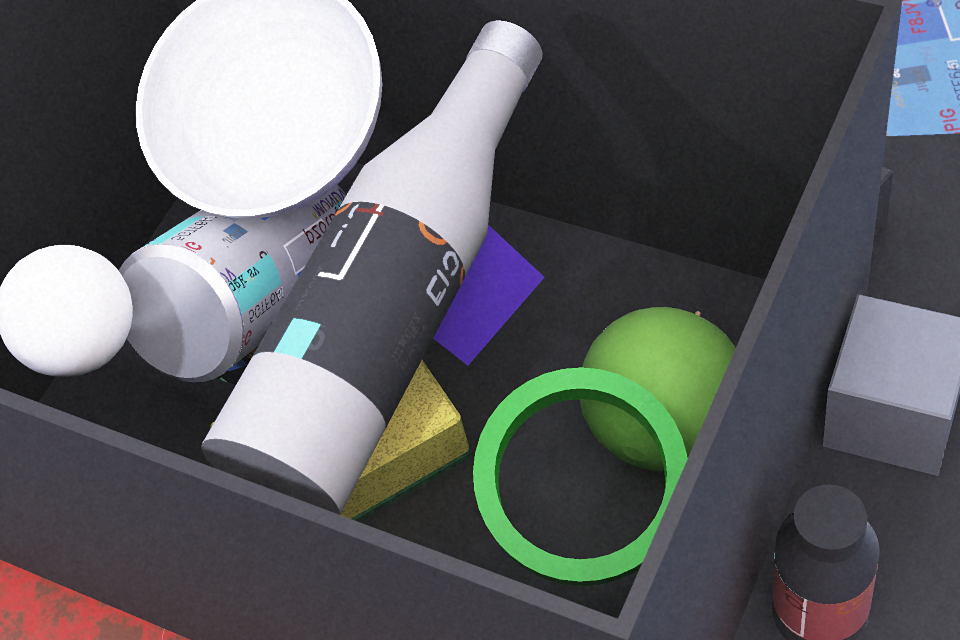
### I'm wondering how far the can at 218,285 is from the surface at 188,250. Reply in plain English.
Looks like 0.8 in.

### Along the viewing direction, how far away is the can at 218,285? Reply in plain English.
That's 26.5 in.

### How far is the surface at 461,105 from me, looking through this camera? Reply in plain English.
Roughly 26.4 in.

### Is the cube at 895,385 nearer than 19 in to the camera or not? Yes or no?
No

